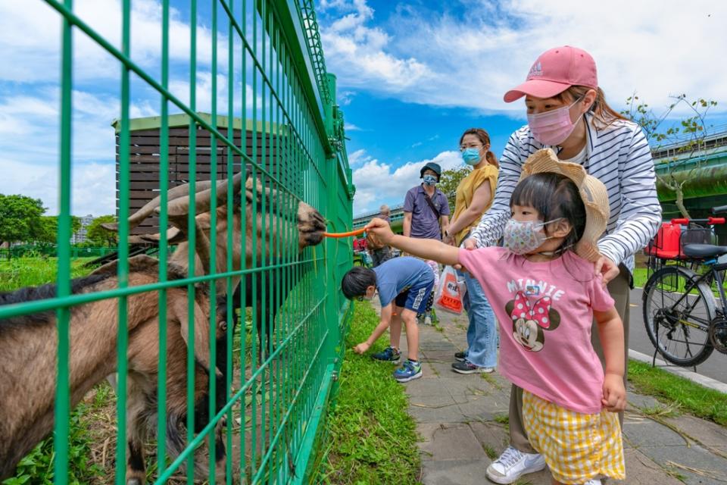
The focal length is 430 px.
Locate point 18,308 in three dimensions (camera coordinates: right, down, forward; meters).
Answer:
(-0.31, 0.06, 0.38)

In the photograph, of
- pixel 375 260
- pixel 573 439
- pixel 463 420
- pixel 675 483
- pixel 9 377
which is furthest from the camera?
pixel 375 260

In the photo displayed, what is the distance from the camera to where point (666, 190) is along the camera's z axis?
2219 cm

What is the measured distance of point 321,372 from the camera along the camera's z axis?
2715 millimetres

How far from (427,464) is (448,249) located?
123 cm

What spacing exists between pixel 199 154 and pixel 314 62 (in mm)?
1276

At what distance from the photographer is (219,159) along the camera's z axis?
121cm

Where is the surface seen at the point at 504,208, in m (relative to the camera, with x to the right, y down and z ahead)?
(0.71, -0.17, 2.18)

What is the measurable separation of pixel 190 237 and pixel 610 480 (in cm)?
241

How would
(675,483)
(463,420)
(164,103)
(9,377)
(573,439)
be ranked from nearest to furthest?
(164,103) < (9,377) < (573,439) < (675,483) < (463,420)

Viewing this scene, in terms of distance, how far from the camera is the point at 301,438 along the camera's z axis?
6.52ft

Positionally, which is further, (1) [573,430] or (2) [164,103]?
(1) [573,430]

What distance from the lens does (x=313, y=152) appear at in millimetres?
2508

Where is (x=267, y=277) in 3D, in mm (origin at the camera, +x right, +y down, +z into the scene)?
(-363, 134, 1641)

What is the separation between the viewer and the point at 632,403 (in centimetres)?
311

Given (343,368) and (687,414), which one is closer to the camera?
(687,414)

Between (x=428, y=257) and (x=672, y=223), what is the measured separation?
416 centimetres

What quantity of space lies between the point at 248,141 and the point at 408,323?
8.60ft

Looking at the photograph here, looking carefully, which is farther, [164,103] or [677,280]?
[677,280]

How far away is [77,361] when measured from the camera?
3.65 feet

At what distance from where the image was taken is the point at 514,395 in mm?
2102

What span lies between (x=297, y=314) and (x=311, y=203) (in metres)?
0.75

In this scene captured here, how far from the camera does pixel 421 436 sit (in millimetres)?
2645
